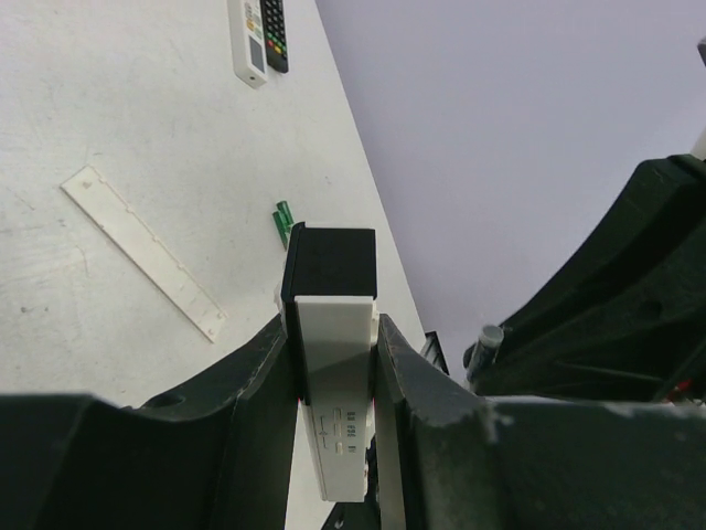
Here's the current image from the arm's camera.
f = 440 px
[request] If I'm looking through this camera, how far away is the white remote control located at 256,76?
[reply] 46.4 cm
[request] Estimate the camera's range to the slim black remote.
[reply] 51.4 cm
[request] Estimate depth: the long white strip located at 89,190.
[reply] 27.5 cm
[request] What's the span of the long white strip located at 89,190 along its longest direction?
[reply] 14.7 cm
